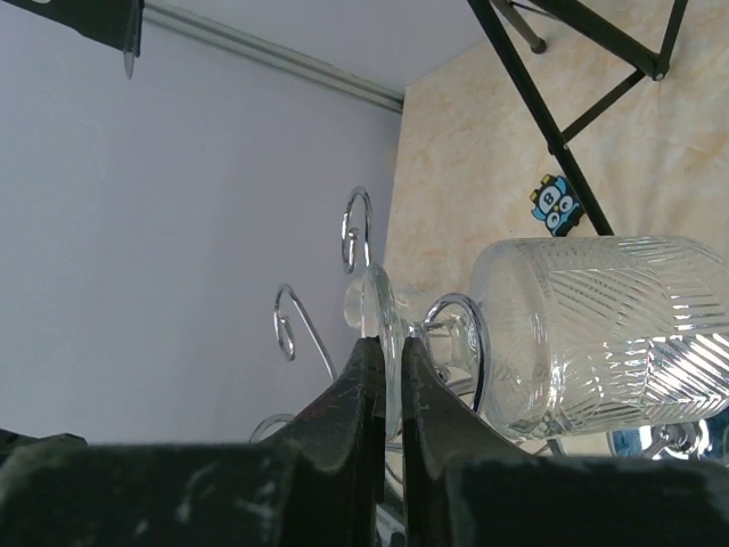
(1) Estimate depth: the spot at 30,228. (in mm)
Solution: 717mm
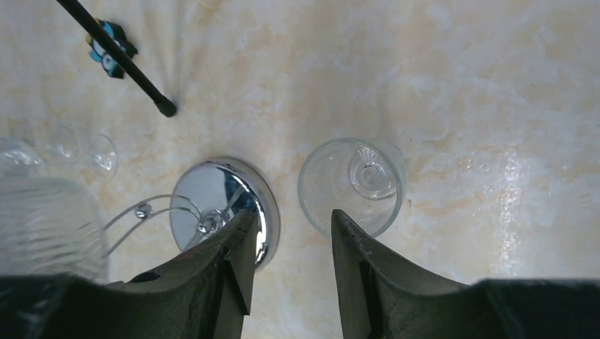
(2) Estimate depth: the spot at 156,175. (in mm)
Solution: 418mm
